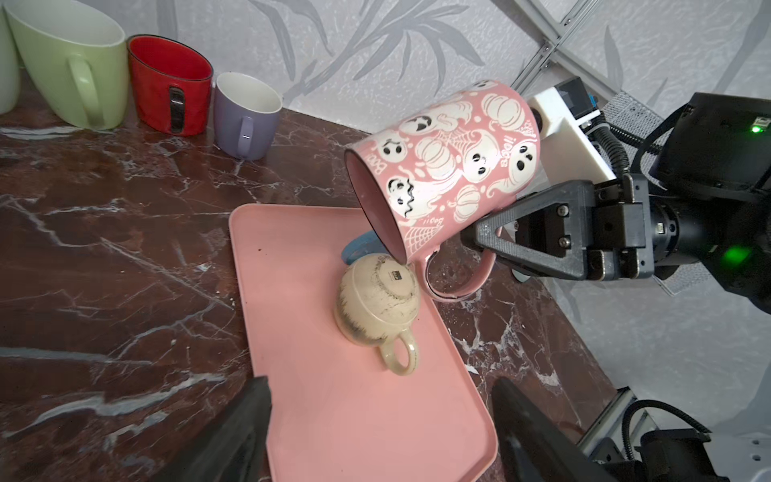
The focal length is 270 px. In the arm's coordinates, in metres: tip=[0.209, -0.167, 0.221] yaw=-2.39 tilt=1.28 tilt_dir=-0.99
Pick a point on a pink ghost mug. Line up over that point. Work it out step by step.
Pink ghost mug: pixel (447, 167)
Going straight down, the gripper lands at: (253, 471)
Error right in the picture: about 0.028 m
Error up in the picture: about 0.115 m
Picture right, in the arm's axes = (cos(yaw), sin(yaw)) = (cos(-2.39), sin(-2.39)) = (-0.731, -0.683)
Picture up, in the arm's axes = (-sin(yaw), cos(yaw)) = (0.683, -0.731)
Move = error right * picture right + error up * picture up = 0.028 * (-0.731, -0.683) + 0.115 * (0.683, -0.731) = (0.058, -0.103) m
Target = tip + move = (0.209, -0.167) + (0.058, -0.103) = (0.267, -0.270) m
Distance to move = sqrt(0.058^2 + (-0.103)^2) = 0.118 m
Lined up before moving (within 0.02 m)? 0.118 >= 0.02, so no
